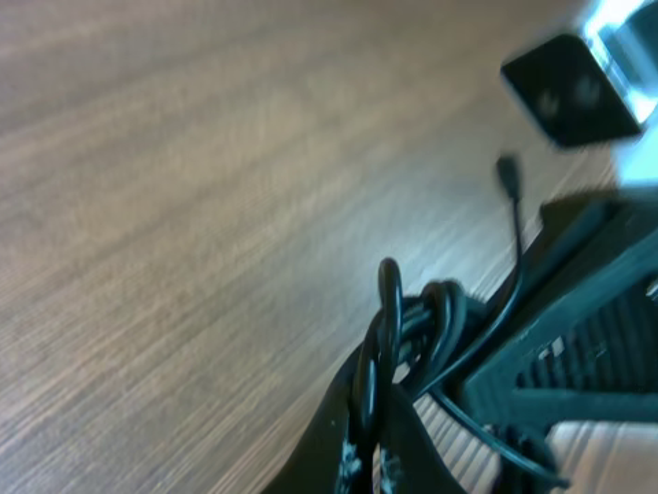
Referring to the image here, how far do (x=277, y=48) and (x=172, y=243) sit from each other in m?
0.199

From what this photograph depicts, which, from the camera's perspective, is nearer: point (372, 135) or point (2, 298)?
point (2, 298)

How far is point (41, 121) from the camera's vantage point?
0.952 ft

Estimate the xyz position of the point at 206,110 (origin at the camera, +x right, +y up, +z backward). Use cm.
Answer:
(-8.7, 9.8, -32.9)

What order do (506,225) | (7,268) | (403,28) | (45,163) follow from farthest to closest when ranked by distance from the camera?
(403,28)
(506,225)
(45,163)
(7,268)

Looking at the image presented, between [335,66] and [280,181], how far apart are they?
137mm

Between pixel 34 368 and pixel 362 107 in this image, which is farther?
pixel 362 107

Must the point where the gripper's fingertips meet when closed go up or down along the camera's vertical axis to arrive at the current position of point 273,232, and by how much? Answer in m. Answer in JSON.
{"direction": "up", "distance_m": 0.043}

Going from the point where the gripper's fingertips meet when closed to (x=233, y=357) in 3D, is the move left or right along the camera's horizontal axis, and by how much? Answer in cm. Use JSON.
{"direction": "left", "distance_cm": 6.1}

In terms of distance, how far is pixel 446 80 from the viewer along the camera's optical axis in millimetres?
424

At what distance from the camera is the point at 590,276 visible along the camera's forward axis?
112 millimetres

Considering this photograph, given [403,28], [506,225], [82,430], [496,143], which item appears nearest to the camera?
[82,430]

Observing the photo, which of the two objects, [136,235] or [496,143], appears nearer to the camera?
[136,235]

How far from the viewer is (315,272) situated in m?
0.294

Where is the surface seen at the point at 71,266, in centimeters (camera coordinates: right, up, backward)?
(-14.0, -1.1, -25.6)

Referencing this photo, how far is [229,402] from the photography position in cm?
24.6

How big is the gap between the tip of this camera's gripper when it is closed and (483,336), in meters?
0.041

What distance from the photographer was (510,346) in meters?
0.114

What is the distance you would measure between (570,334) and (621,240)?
0.029 m

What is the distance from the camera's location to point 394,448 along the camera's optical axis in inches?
2.55

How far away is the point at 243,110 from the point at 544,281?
27.3 centimetres

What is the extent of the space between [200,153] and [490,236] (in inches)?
8.94

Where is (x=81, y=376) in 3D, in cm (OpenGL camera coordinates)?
(-12.4, -6.5, -23.4)

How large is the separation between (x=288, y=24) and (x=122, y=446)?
34.6 cm

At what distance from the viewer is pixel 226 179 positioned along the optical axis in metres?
0.307

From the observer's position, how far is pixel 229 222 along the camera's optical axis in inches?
11.57

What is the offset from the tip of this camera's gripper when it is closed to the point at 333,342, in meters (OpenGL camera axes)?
(-0.004, -0.025, -0.181)
